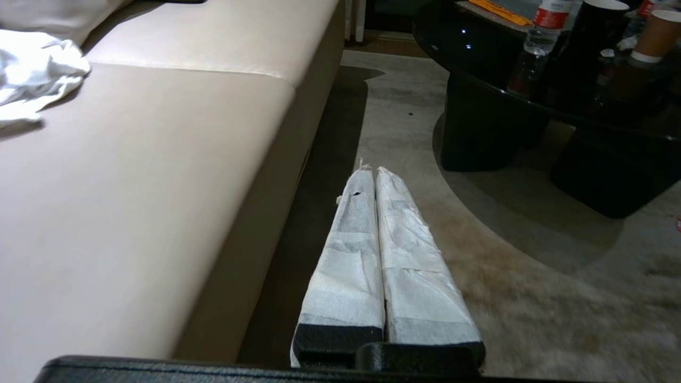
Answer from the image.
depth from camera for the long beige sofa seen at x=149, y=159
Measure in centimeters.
~47.0cm.
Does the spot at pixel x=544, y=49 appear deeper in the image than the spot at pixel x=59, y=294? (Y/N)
Y.
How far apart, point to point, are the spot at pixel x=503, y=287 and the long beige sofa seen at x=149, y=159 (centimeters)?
~82.4cm.
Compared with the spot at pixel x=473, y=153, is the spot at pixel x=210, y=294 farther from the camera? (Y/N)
N.
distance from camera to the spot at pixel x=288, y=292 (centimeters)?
~83.2cm.
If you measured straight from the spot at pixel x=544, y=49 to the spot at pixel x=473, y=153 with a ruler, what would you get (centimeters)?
~38.1cm.
